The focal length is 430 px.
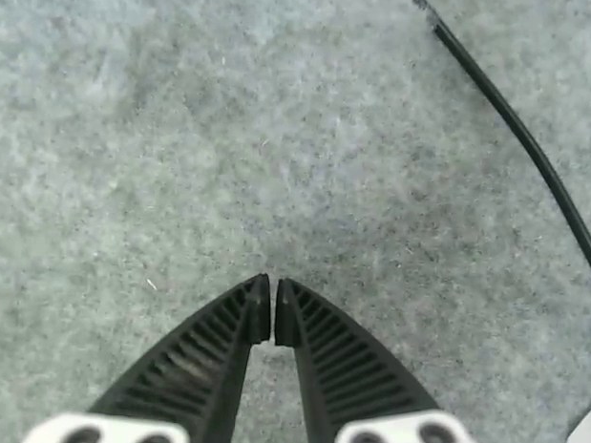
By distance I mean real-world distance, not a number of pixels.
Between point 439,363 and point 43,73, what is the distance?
6.68 inches

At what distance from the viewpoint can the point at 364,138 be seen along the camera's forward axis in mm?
157

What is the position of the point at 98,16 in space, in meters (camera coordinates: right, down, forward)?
(-0.066, -0.069, 0.147)

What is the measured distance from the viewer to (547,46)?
0.168m

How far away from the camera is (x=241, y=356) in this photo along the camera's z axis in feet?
0.347

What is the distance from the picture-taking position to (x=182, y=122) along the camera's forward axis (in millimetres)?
149

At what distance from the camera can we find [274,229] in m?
0.152

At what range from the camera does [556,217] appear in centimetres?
16.6

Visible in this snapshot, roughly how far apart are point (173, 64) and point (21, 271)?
0.084 metres

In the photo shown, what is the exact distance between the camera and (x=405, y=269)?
15.7 centimetres

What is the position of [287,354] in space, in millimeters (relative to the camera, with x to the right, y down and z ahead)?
(-3, 46, 150)

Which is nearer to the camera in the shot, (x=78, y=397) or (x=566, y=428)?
(x=78, y=397)

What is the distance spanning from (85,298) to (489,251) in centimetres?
14.4

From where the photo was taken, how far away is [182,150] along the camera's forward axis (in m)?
0.149

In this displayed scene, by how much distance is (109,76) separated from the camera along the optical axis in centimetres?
14.6

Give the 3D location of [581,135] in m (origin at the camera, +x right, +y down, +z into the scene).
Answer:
(0.113, -0.034, 0.168)

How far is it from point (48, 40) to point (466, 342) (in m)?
0.180

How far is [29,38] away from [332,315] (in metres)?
0.133

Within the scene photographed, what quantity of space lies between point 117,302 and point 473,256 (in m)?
0.127

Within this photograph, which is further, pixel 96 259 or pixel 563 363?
pixel 563 363
